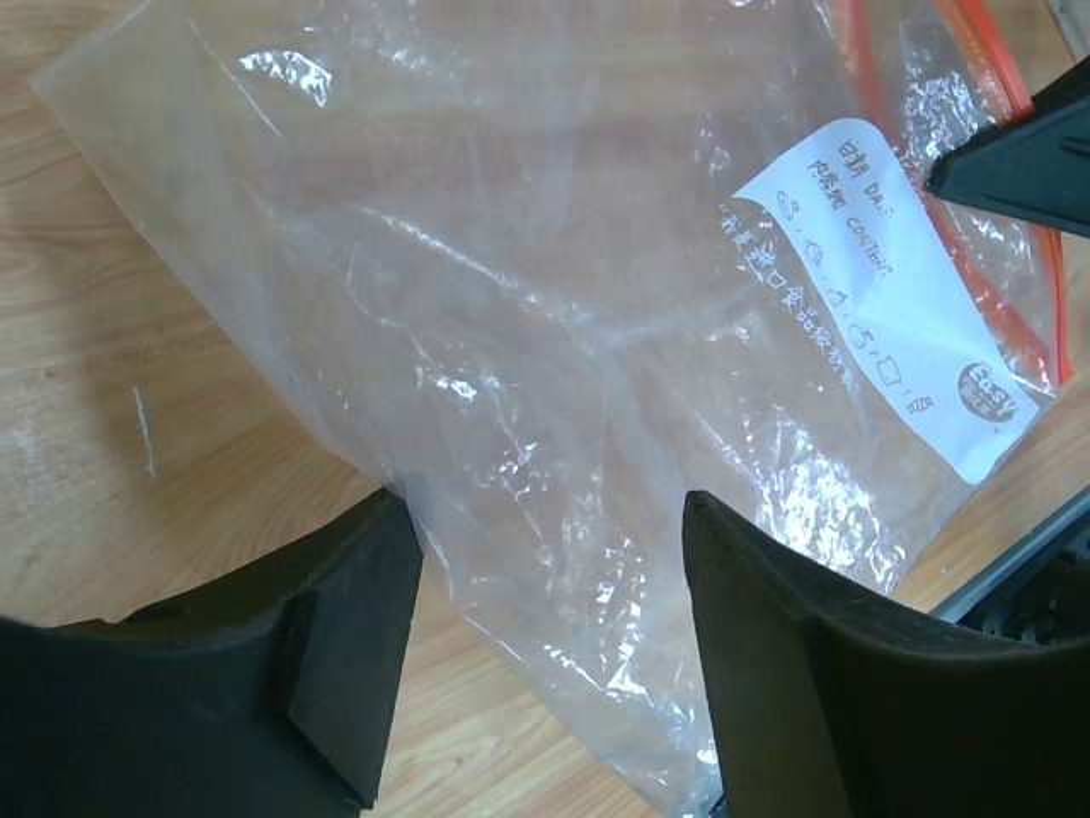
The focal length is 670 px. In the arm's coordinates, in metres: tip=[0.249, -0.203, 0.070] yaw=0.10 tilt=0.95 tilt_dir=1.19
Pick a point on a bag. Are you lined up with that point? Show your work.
Bag: pixel (573, 263)
Spot straight below the gripper: (444, 462)
Offset right in the image ≈ 0.045 m
Offset up in the image ≈ 0.064 m
Image right, in the arm's axes = (cos(yaw), sin(yaw)) = (cos(0.10), sin(0.10)) = (0.995, 0.100)
Image up, in the arm's axes = (-sin(yaw), cos(yaw)) = (-0.100, 0.995)
Move = offset right × image right + offset up × image up = 0.045 × (0.995, 0.100) + 0.064 × (-0.100, 0.995) = (0.038, 0.068) m
Target = tip + move = (0.249, -0.203) + (0.038, 0.068) = (0.287, -0.135) m
Distance to move = √(0.038² + 0.068²) = 0.078 m
Lined up (within 0.02 m)? 0.078 ≥ 0.02, so no
